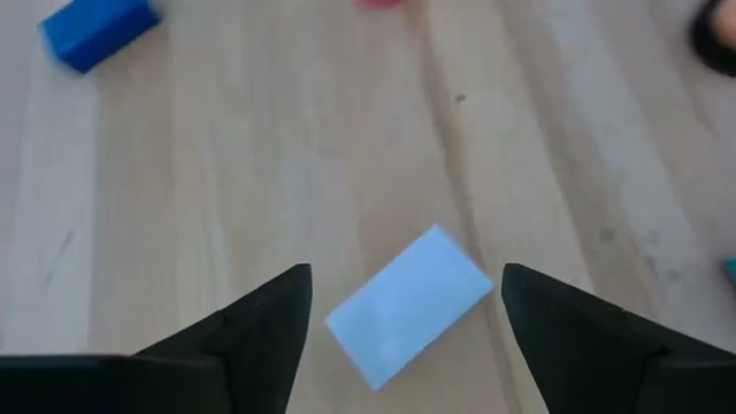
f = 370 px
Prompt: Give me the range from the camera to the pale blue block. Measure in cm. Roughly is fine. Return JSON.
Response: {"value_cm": 15}

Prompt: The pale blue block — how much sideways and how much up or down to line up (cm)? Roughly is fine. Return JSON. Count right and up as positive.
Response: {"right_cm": 1, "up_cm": -3}

